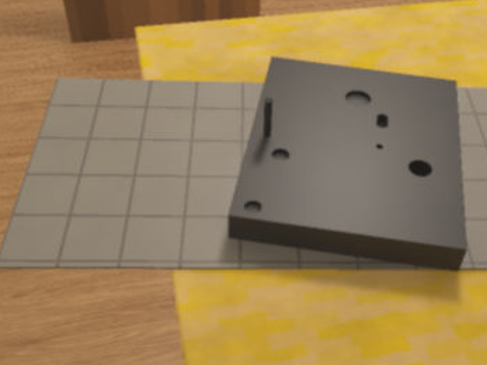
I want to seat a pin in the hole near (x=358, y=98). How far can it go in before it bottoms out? 5mm
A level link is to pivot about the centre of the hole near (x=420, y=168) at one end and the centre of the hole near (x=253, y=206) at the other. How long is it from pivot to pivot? 145mm
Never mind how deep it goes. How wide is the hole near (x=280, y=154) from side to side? 15mm
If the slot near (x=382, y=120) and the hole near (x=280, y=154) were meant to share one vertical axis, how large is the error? 102mm
